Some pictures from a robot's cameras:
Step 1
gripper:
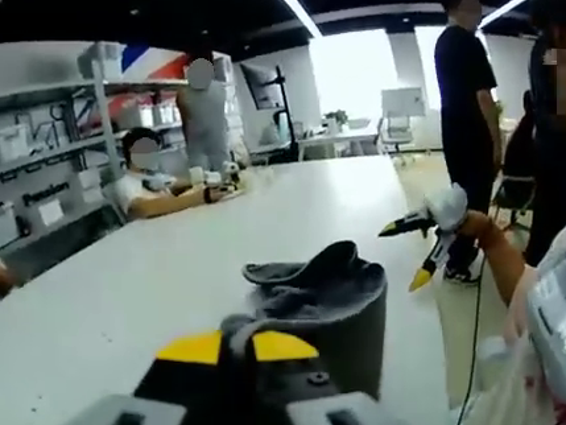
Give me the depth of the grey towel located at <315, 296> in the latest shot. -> around 46.9 centimetres
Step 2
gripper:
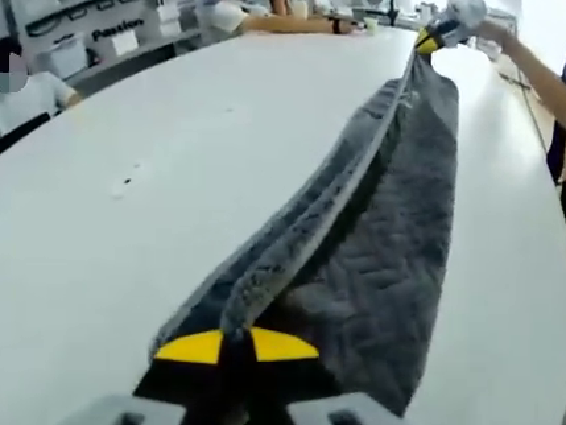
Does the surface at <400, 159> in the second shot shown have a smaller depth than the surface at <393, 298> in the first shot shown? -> yes
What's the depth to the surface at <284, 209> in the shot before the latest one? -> around 105.2 centimetres
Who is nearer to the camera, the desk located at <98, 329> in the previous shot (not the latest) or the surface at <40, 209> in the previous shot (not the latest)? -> the desk located at <98, 329> in the previous shot (not the latest)
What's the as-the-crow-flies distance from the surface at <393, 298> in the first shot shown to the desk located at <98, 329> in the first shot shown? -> around 61.8 centimetres
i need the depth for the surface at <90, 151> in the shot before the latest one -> around 272.2 centimetres
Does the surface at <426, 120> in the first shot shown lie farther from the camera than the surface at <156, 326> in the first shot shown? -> yes
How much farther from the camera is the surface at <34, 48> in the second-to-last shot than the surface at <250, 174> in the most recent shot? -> 140.9 centimetres
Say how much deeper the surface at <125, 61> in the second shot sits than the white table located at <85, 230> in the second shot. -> around 154.1 centimetres
